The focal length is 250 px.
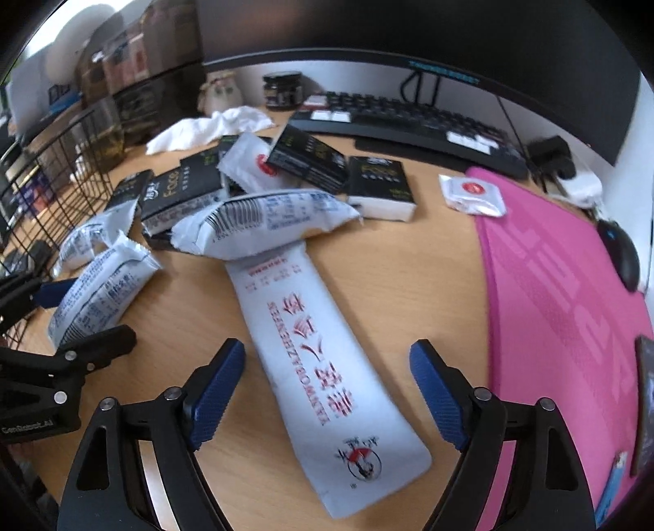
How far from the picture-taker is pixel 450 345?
12.1cm

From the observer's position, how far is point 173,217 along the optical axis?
0.456ft

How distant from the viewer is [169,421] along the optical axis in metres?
0.06

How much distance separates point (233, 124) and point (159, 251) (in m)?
0.21

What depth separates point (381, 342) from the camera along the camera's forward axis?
0.12 metres

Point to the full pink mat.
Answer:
(564, 311)

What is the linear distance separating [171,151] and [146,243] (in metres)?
0.20

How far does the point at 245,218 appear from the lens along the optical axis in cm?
12.1

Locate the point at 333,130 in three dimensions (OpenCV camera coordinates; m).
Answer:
(0.009, -0.169, 0.261)

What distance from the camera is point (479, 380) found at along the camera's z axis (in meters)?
0.11

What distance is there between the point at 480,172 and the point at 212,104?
16.40 inches

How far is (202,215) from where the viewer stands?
0.11 meters

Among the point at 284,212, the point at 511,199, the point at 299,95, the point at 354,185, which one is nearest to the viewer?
the point at 284,212

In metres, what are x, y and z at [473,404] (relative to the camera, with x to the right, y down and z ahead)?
(0.049, 0.043, 0.065)

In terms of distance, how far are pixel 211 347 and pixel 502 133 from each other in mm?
425

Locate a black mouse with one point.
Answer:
(621, 253)

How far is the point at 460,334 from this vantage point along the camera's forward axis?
0.12m

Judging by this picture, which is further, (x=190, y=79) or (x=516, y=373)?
(x=190, y=79)

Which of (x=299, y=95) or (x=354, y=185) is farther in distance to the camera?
(x=299, y=95)
